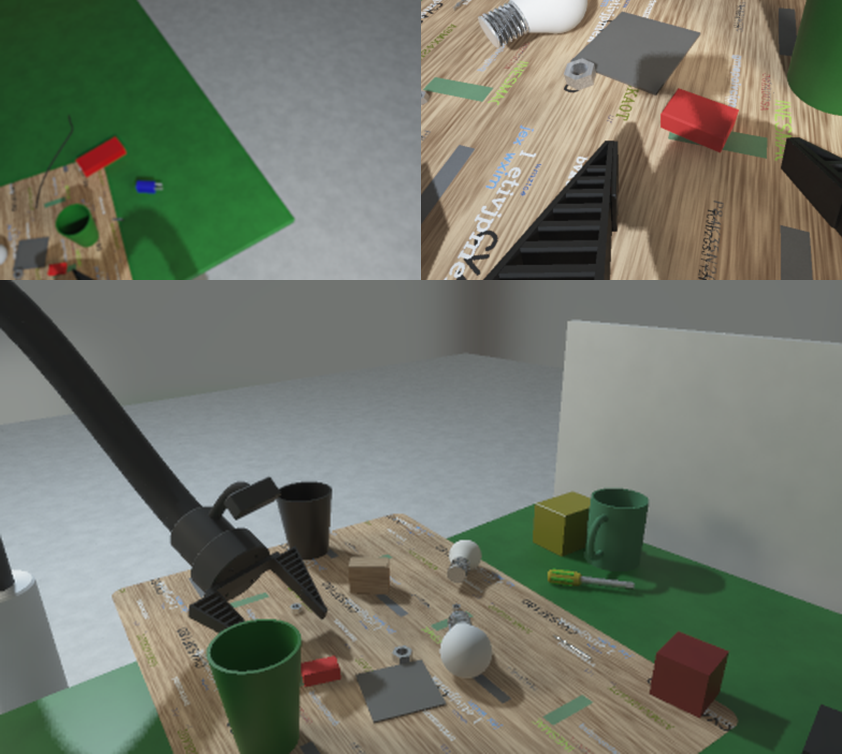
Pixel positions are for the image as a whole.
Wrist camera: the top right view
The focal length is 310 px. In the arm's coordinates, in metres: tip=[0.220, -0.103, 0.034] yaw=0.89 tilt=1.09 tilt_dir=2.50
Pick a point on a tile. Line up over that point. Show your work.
Tile: pixel (639, 50)
Where the gripper would land if lowered vertically: (693, 188)
Error right in the picture ≈ -0.023 m
Error up in the picture ≈ 0.111 m
Picture right, in the arm's axes = (cos(yaw), sin(yaw)) = (cos(0.89), sin(0.89)) = (0.629, 0.777)
Picture up, in the arm's axes = (-sin(yaw), cos(yaw)) = (-0.777, 0.629)
Move = error right * picture right + error up * picture up = -0.023 * (0.629, 0.777) + 0.111 * (-0.777, 0.629) = (-0.101, 0.052) m
Goal = tip + move = (0.220, -0.103) + (-0.101, 0.052) = (0.119, -0.051) m
Length of the move = sqrt((-0.101)^2 + 0.052^2) = 0.114 m
Lined up to begin with (within 0.02 m)? 0.114 >= 0.02, so no
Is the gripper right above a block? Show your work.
Block: pixel (698, 119)
Where the gripper would land if lowered vertically: (693, 188)
Error right in the picture ≈ 0.006 m
Error up in the picture ≈ 0.033 m
Picture right, in the arm's axes = (cos(yaw), sin(yaw)) = (cos(0.89), sin(0.89)) = (0.629, 0.777)
Picture up, in the arm's axes = (-sin(yaw), cos(yaw)) = (-0.777, 0.629)
Move = error right * picture right + error up * picture up = 0.006 * (0.629, 0.777) + 0.033 * (-0.777, 0.629) = (-0.022, 0.025) m
Goal = tip + move = (0.220, -0.103) + (-0.022, 0.025) = (0.198, -0.078) m
Length of the move = sqrt((-0.022)^2 + 0.025^2) = 0.033 m
Lined up (within 0.02 m)? 0.033 >= 0.02, so no
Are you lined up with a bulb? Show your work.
Bulb: pixel (538, 6)
Where the gripper would land if lowered vertically: (693, 188)
Error right in the picture ≈ -0.092 m
Error up in the picture ≈ 0.128 m
Picture right, in the arm's axes = (cos(yaw), sin(yaw)) = (cos(0.89), sin(0.89)) = (0.629, 0.777)
Picture up, in the arm's axes = (-sin(yaw), cos(yaw)) = (-0.777, 0.629)
Move = error right * picture right + error up * picture up = -0.092 * (0.629, 0.777) + 0.128 * (-0.777, 0.629) = (-0.157, 0.009) m
Goal = tip + move = (0.220, -0.103) + (-0.157, 0.009) = (0.063, -0.094) m
Length of the move = sqrt((-0.157)^2 + 0.009^2) = 0.157 m
Lined up (within 0.02 m)? 0.157 >= 0.02, so no
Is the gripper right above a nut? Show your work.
Nut: pixel (579, 69)
Where the gripper would land if lowered vertically: (693, 188)
Error right in the picture ≈ -0.066 m
Error up in the picture ≈ 0.093 m
Picture right, in the arm's axes = (cos(yaw), sin(yaw)) = (cos(0.89), sin(0.89)) = (0.629, 0.777)
Picture up, in the arm's axes = (-sin(yaw), cos(yaw)) = (-0.777, 0.629)
Move = error right * picture right + error up * picture up = -0.066 * (0.629, 0.777) + 0.093 * (-0.777, 0.629) = (-0.114, 0.007) m
Goal = tip + move = (0.220, -0.103) + (-0.114, 0.007) = (0.106, -0.096) m
Length of the move = sqrt((-0.114)^2 + 0.007^2) = 0.114 m
Lined up (within 0.02 m)? 0.114 >= 0.02, so no
